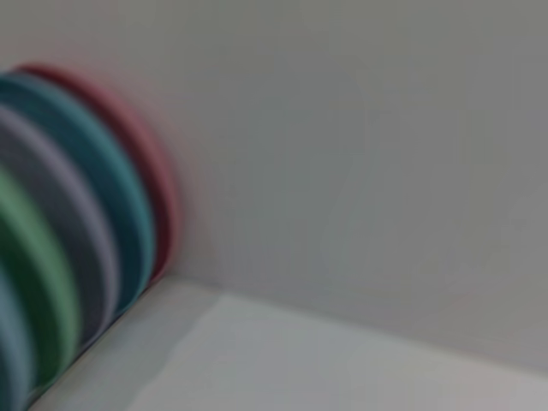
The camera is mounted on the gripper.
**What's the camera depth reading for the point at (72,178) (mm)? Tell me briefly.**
Close to 309 millimeters.

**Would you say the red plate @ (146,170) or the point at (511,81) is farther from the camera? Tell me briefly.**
Probably the red plate @ (146,170).

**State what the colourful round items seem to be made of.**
Probably plastic

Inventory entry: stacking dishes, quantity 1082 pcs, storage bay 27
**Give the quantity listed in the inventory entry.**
1082 pcs

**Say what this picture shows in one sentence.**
A blurry row of colourful round plates or bowls stands on edge at the left, on a white surface against a plain grey wall.

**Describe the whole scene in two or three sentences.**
Several round, dish-like items in red, teal, greyish purple, green and blue are lined up on edge at the left side of the view. They rest on a white surface beside a plain grey wall, and the rest of the surface in view is empty. The image is rather blurry.

